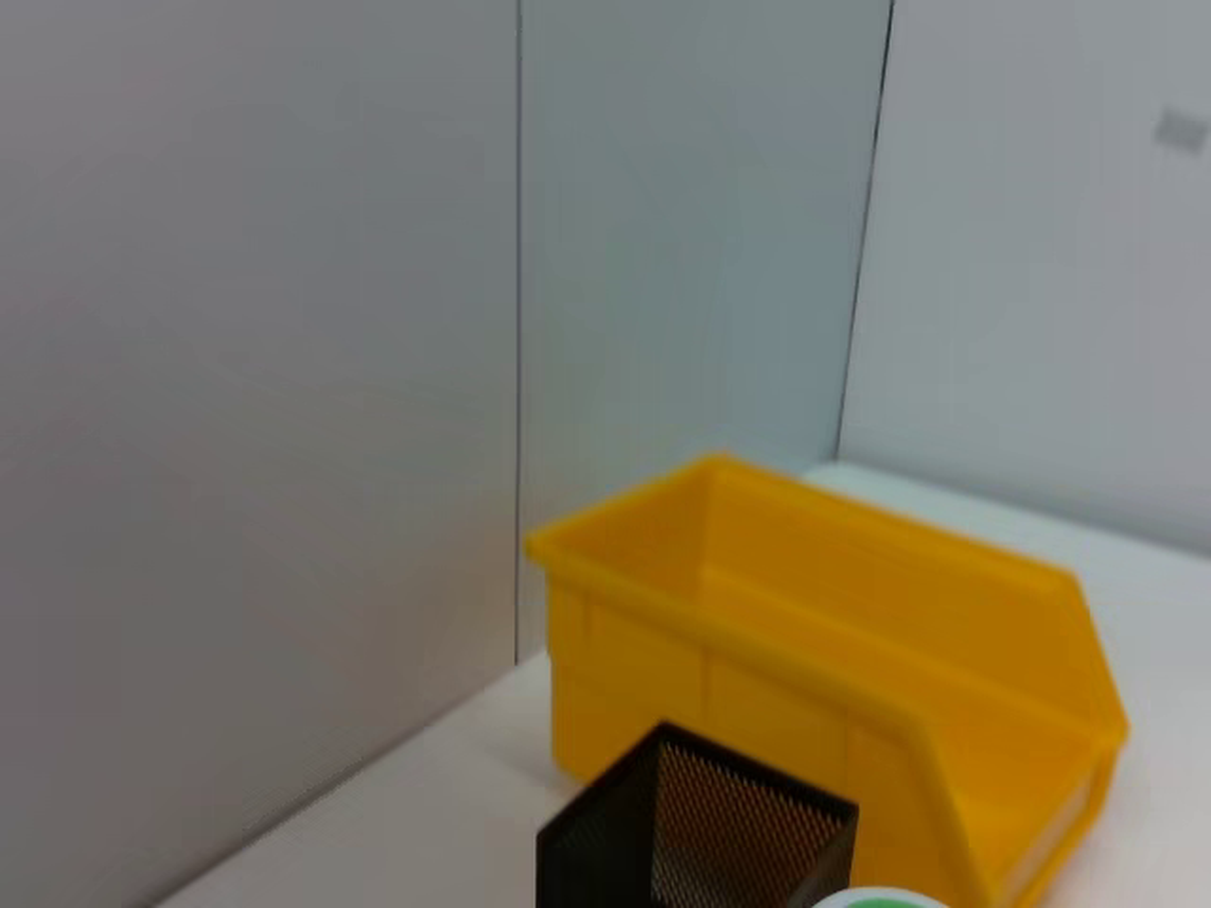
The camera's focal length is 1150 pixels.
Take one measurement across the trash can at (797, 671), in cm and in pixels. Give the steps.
Real span ≈ 24.4 cm
Edge pixels: (548, 586), (1112, 779)
Span in pixels = √((1112 − 548)² + (779 − 586)²) = 596 px
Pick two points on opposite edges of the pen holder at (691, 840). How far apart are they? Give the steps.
Real span ≈ 9.1 cm
Edge pixels: (555, 816), (858, 816)
Span in pixels = 858 − 555 = 303 px
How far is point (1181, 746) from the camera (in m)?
0.582
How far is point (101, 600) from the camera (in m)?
0.401
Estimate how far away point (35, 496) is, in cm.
37.1
